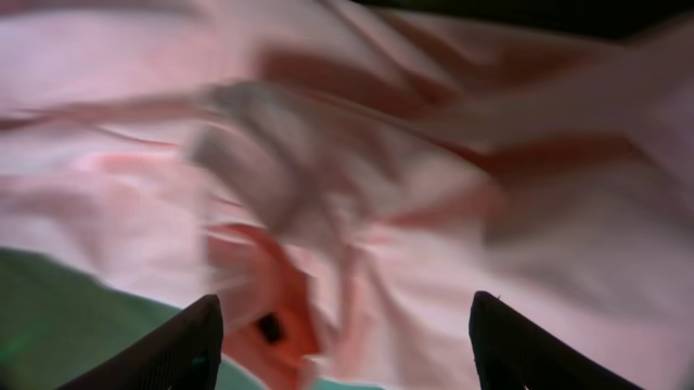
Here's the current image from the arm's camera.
Q: Has the surface at column 135, row 36 got more than 9 cm of space between it and the camera? (Y/N)
A: Y
Q: What's the straight distance from the surface at column 102, row 21 over to the surface at column 176, row 351 (cm)? Use a full sentence.
A: A string stretched from the surface at column 102, row 21 to the surface at column 176, row 351 would measure 17.4 cm.
Q: what is distance between the surface at column 361, row 86 and the surface at column 487, row 44
In cm, please. Use a full sentence.
A: A straight line from the surface at column 361, row 86 to the surface at column 487, row 44 would be 5.3 cm long.
Q: Find the real distance, not the image one, between the surface at column 539, row 41 and the surface at column 320, row 85. In cm, please. Use a full sentence.
A: The surface at column 539, row 41 and the surface at column 320, row 85 sit about 8.9 cm from each other.
Q: Does the surface at column 102, row 21 fall at a range of less than 7.9 cm from the camera? (Y/N)
A: N
Q: what is distance of the surface at column 539, row 41 to the camera
In cm, please. Use a full sentence.
A: The camera's distance to the surface at column 539, row 41 comes out to 13.5 cm.
Q: Which lies at a shorter distance from the camera: the surface at column 487, row 44 or the surface at column 176, row 351? Use a full sentence.
A: When the surface at column 487, row 44 and the surface at column 176, row 351 are compared by distance to the camera, the closer is the surface at column 176, row 351.
